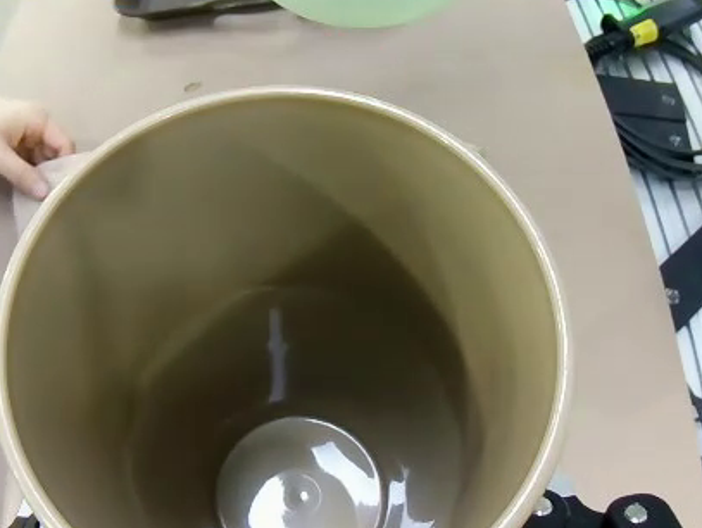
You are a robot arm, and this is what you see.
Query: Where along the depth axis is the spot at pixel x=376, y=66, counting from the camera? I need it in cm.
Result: 52.5 centimetres
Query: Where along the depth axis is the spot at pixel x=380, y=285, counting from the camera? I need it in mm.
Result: 142 millimetres
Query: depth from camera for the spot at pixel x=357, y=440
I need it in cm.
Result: 16.3 centimetres
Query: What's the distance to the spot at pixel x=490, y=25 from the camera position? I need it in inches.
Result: 21.4 inches
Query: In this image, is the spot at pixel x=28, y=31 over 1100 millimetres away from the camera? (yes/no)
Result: No
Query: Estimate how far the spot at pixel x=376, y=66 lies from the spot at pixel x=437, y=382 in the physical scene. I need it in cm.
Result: 43.0 centimetres
